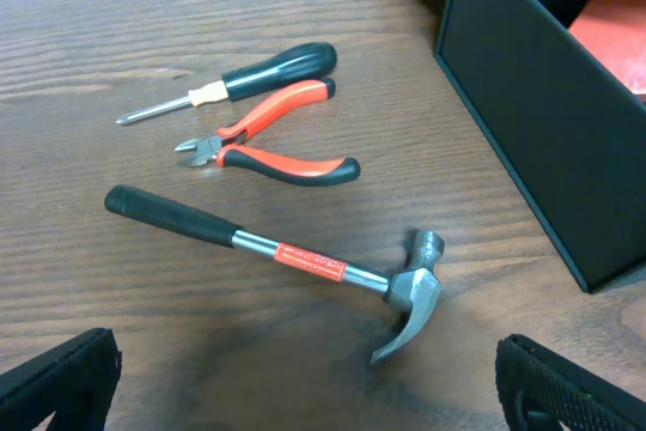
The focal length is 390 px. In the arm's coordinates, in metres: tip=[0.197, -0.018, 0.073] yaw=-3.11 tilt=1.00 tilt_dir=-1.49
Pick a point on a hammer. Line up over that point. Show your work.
Hammer: pixel (408, 289)
Where the gripper would land: (321, 393)
Error right in the picture ≈ 0.039 m
Error up in the picture ≈ 0.041 m
Picture right, in the arm's axes = (cos(yaw), sin(yaw)) = (cos(-3.11), sin(-3.11)) = (-1.000, -0.032)
Picture up, in the arm's axes = (-sin(yaw), cos(yaw)) = (0.032, -1.000)
Move = error right × picture right + error up × picture up = 0.039 × (-1.000, -0.032) + 0.041 × (0.032, -1.000) = (-0.038, -0.042) m
Target = tip + move = (0.197, -0.018) + (-0.038, -0.042) = (0.159, -0.060) m
Length of the move = √((-0.038)² + (-0.042)²) = 0.057 m
Already lined up (within 0.02 m)? 0.057 ≥ 0.02, so no
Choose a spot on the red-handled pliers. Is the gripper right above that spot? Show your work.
Red-handled pliers: pixel (219, 149)
Where the gripper would land: (321, 393)
Error right in the picture ≈ -0.059 m
Error up in the picture ≈ 0.131 m
Picture right, in the arm's axes = (cos(yaw), sin(yaw)) = (cos(-3.11), sin(-3.11)) = (-1.000, -0.032)
Picture up, in the arm's axes = (-sin(yaw), cos(yaw)) = (0.032, -1.000)
Move = error right × picture right + error up × picture up = -0.059 × (-1.000, -0.032) + 0.131 × (0.032, -1.000) = (0.063, -0.129) m
Target = tip + move = (0.197, -0.018) + (0.063, -0.129) = (0.260, -0.147) m
Length of the move = √(0.063² + (-0.129)²) = 0.144 m
Lined up (within 0.02 m)? 0.144 ≥ 0.02, so no
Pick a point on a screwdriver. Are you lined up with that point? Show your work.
Screwdriver: pixel (302, 64)
Where the gripper would land: (321, 393)
Error right in the picture ≈ -0.010 m
Error up in the picture ≈ 0.193 m
Picture right, in the arm's axes = (cos(yaw), sin(yaw)) = (cos(-3.11), sin(-3.11)) = (-1.000, -0.032)
Picture up, in the arm's axes = (-sin(yaw), cos(yaw)) = (0.032, -1.000)
Move = error right × picture right + error up × picture up = -0.010 × (-1.000, -0.032) + 0.193 × (0.032, -1.000) = (0.016, -0.193) m
Target = tip + move = (0.197, -0.018) + (0.016, -0.193) = (0.213, -0.211) m
Length of the move = √(0.016² + (-0.193)²) = 0.194 m
Lined up (within 0.02 m)? 0.194 ≥ 0.02, so no
